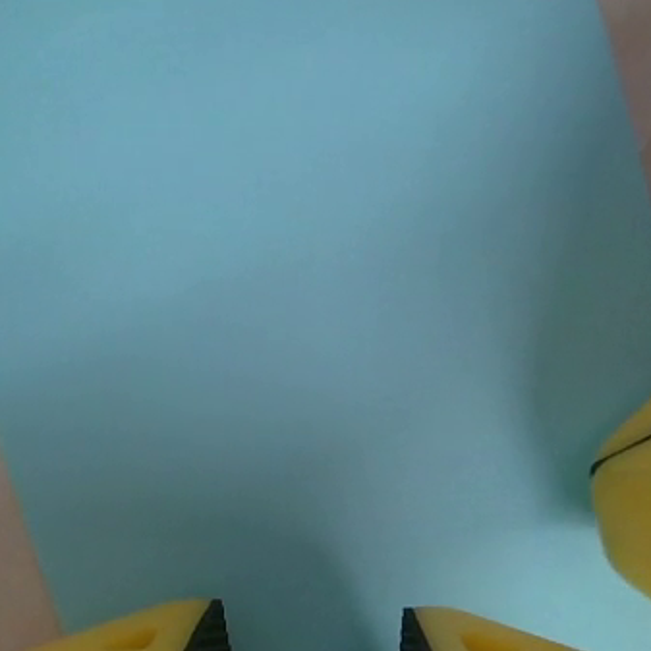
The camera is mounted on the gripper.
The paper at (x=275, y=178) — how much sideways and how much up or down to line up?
Roughly 0.005 m to the left and 0.050 m up.
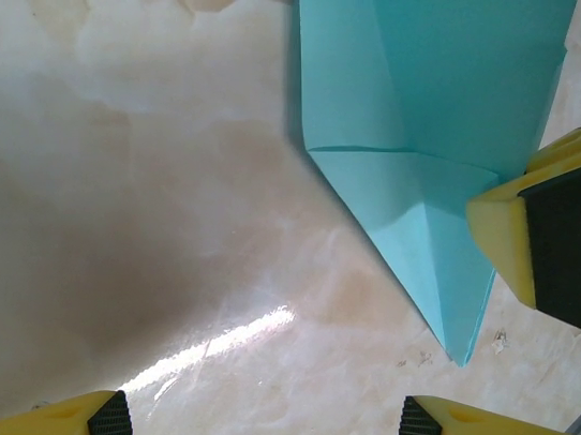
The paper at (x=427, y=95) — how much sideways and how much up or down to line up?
Roughly 0.058 m to the right and 0.059 m up.
